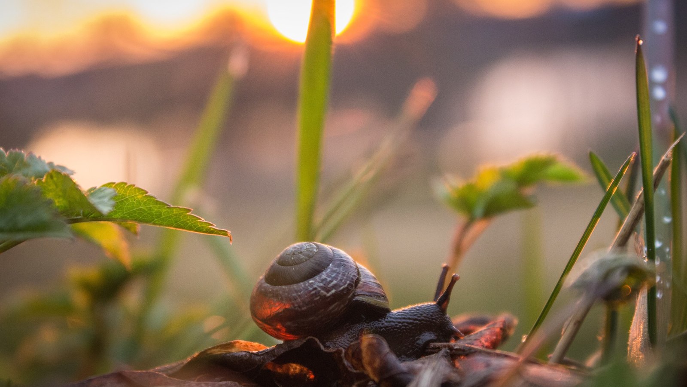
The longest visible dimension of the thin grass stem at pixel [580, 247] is 31 mm.
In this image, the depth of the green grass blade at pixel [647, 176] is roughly 75 mm.
